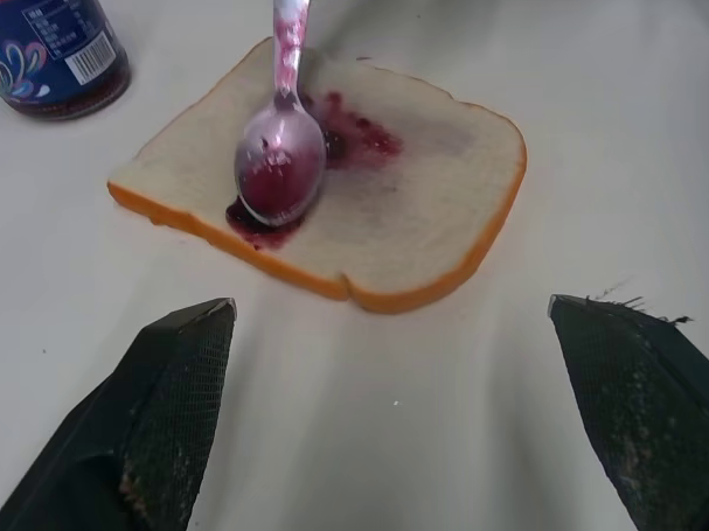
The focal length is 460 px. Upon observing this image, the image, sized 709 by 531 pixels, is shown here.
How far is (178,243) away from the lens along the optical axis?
0.172m

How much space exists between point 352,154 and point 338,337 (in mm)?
73

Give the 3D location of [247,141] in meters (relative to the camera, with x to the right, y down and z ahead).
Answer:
(-0.036, -0.041, 0.154)

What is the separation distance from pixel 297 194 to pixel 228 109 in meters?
0.074

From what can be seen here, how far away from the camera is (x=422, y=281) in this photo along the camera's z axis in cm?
14.7

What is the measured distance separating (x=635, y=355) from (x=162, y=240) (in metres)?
0.156

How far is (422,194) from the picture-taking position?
0.554 ft

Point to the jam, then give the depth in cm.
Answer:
(353,135), 18.4 cm

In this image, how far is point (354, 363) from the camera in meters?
0.142

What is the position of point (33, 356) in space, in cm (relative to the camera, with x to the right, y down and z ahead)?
(-10.5, 3.0, 15.0)

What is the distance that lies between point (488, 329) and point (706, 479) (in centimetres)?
8.8

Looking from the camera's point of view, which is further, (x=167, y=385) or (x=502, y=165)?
(x=502, y=165)

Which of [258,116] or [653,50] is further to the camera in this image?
[653,50]

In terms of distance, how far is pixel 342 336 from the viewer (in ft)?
0.481

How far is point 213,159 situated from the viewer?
18.4 cm

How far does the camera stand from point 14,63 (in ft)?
0.622

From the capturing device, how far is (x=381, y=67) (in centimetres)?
22.5

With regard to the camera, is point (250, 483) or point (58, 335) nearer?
point (250, 483)
